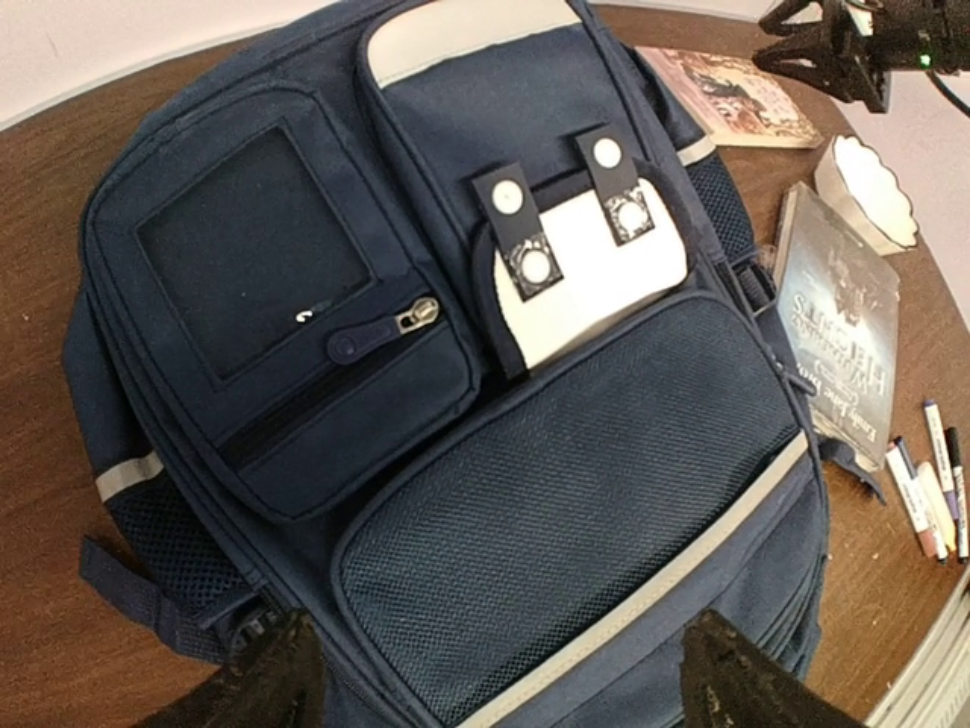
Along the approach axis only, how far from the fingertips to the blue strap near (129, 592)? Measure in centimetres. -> around 6.1 centimetres
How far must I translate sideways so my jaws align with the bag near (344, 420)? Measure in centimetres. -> left: 6.2 centimetres
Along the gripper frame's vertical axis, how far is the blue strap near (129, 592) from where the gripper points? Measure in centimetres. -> down: 7.8 centimetres
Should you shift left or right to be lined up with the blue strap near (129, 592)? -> left
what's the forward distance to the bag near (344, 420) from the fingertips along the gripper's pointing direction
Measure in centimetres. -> around 10.6 centimetres
